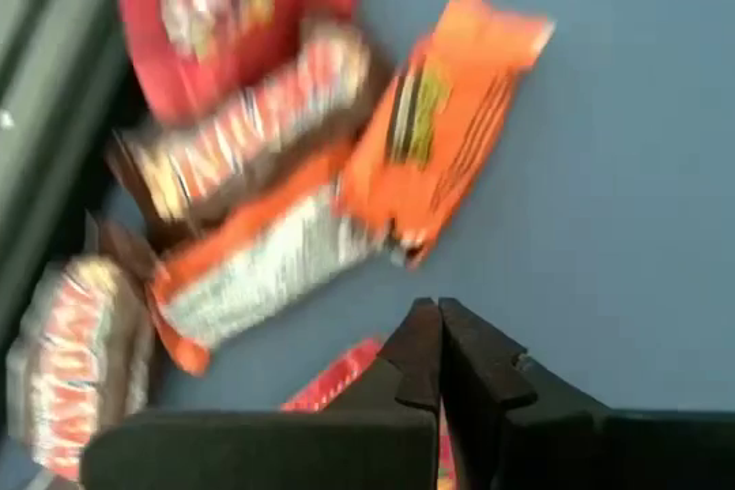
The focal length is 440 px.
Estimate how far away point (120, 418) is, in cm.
12.6
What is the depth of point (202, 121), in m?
0.129
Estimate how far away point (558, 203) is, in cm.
13.3
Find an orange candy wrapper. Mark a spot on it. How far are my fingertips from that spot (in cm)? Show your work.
Where the fingertips would meet: pixel (439, 326), depth ≈ 11.0 cm
Orange candy wrapper: pixel (426, 144), depth ≈ 12.0 cm
Ahead = object depth − fingertip depth = 12.0 − 11.0 = 1.0 cm
Right of the fingertips ≈ -0.2 cm
Down from the fingertips ≈ -4.8 cm
Straight-line distance = √(ahead² + right² + down²) = √(1.0² + (-0.2)² + (-4.8)²) = 4.9 cm
